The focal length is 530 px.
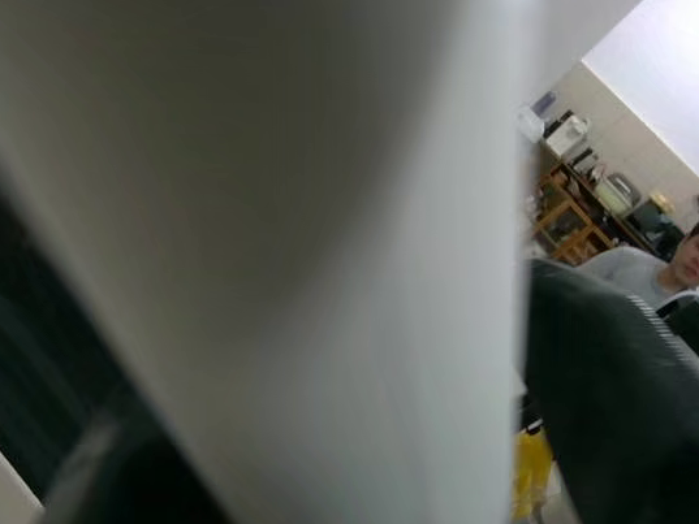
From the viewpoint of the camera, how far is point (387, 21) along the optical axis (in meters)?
0.04

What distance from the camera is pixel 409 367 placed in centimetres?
6.0

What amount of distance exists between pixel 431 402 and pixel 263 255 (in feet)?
0.09

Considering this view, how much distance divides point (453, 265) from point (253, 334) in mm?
24

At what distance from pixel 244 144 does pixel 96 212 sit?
1.8 centimetres

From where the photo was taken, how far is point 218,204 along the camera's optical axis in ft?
0.17

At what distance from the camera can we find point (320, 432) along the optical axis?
0.06 metres

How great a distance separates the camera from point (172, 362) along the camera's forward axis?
6.2cm

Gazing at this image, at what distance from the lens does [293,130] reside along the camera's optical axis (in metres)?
0.05

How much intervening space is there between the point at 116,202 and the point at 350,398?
1.28 inches

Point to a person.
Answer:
(694,264)

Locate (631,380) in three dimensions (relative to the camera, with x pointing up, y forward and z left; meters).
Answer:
(-0.014, 0.062, -0.033)

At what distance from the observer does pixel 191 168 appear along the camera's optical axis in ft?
0.16

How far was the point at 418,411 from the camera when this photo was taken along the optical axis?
0.06m

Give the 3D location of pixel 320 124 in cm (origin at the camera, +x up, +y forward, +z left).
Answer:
(1.2, 4.7, 0.3)
